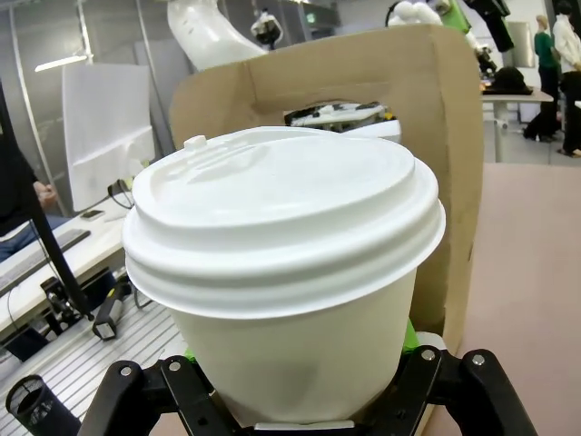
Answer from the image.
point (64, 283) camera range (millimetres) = 440
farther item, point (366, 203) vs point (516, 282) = point (516, 282)
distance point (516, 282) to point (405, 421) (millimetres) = 281
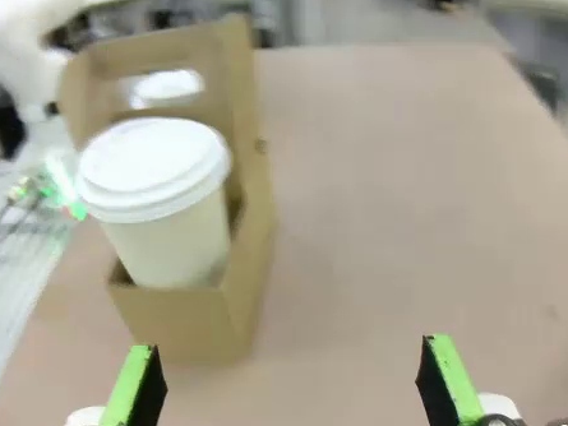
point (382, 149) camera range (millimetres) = 545
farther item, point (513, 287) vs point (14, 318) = point (14, 318)
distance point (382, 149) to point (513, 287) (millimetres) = 242
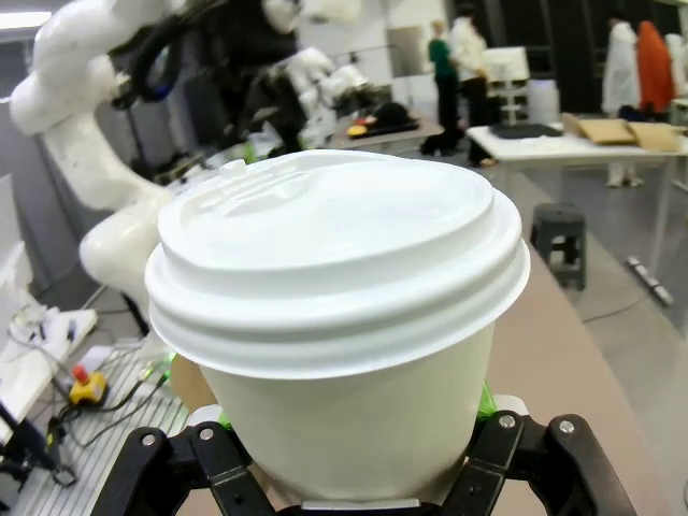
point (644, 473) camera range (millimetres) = 293
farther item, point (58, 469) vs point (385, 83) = point (385, 83)
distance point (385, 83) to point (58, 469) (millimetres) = 6243
